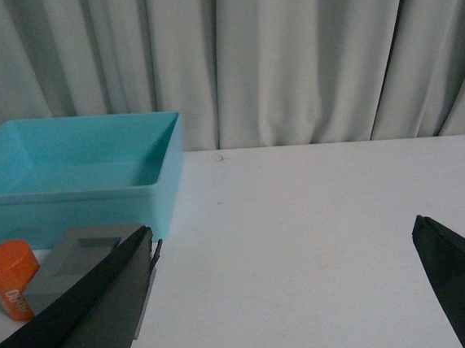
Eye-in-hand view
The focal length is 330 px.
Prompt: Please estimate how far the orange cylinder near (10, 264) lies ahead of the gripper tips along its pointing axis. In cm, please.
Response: About 15.2 cm, forward only.

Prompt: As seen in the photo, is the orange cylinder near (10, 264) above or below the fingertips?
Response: The orange cylinder near (10, 264) appears below the fingertips in the photo.

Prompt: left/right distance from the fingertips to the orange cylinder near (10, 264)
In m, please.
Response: About 0.246 m to the left.

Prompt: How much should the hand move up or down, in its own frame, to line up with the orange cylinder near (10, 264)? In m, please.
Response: It's 0.190 m down in the gripper's frame.

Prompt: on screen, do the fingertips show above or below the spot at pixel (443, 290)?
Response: The fingertips appear above the spot at pixel (443, 290) in the shot.

